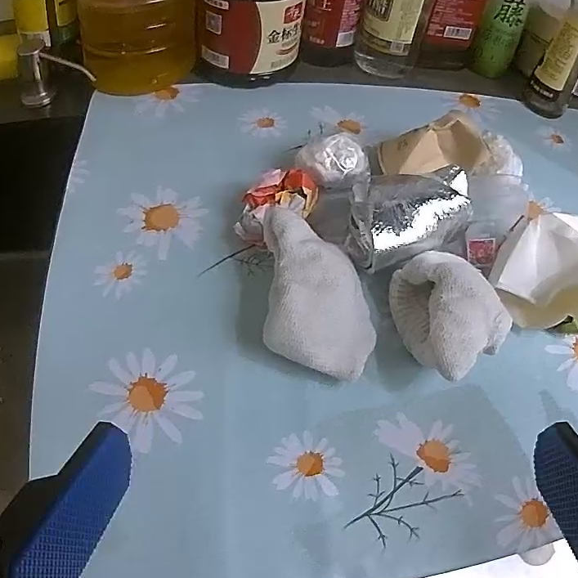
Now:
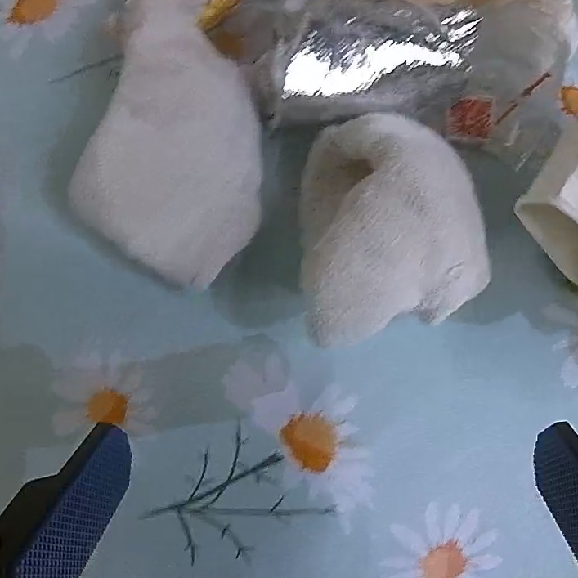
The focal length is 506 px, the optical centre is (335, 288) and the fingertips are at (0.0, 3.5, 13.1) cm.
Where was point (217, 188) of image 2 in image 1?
[354, 317]
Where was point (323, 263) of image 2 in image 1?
[439, 340]
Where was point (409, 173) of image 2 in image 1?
[459, 280]
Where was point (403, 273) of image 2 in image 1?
[478, 331]
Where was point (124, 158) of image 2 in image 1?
[304, 314]
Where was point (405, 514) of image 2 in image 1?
[501, 487]
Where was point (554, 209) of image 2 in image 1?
[503, 291]
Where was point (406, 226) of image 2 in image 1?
[470, 306]
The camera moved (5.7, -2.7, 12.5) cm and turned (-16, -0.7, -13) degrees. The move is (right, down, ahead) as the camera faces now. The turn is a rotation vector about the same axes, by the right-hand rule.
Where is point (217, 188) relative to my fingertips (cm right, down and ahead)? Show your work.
In image 1: (354, 317)
Lens distortion: small
With the camera's turn undone = (354, 317) rotated by (16, 0.7, 13) degrees = (370, 179)
Disparity in x = 370 - 217 = 153 px
Pixels from centre = 370 - 335 = 35 px
Depth = (focal length * move right - pixels from centre * move ahead) / disparity = (506 * 5.7 - 35 * 12.5) / 153 = (2884.2 - 437.5) / 153 = 2446.7 / 153 = 16.0 cm
Right of the camera ~ -3.9 cm
Down from the camera ~ -3.3 cm
Offset = (right, down, depth) - fingertips = (-3.9, -3.3, 16.0) - (0.0, 3.5, 13.1) = (-3.9, -6.8, 2.9) cm
Between the fingers? no
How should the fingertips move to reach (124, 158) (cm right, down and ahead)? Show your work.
In image 1: (304, 314)
Lens distortion: too large to triangulate
Depth by eye ~ 14.3 cm
Right of the camera ~ -6.5 cm
Down from the camera ~ -4.0 cm
Offset = (right, down, depth) - fingertips = (-6.5, -4.0, 14.3) - (0.0, 3.5, 13.1) = (-6.5, -7.5, 1.2) cm
Between the fingers? no
